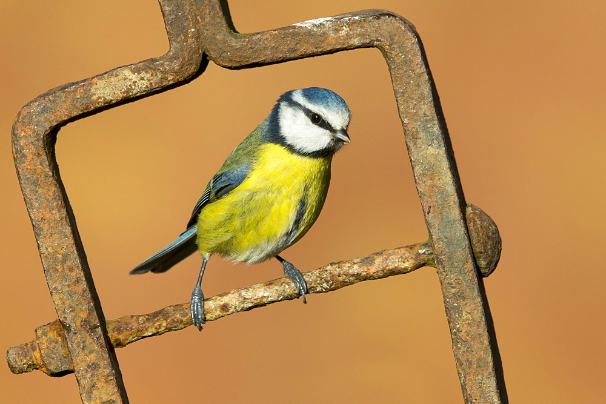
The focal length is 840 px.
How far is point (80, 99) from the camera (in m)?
0.257
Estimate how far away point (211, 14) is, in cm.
25.6
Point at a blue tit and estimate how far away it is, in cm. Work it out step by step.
Location: (265, 191)
Edges: (192, 320), (339, 96)
Apparent size = √((339 − 192)² + (320 − 96)²) = 268 px
Real size ≈ 11.6 cm
Depth = focal length × real size / apparent size = 840 × 11.6 / 268 = 36.4 cm
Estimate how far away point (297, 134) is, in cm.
36.1
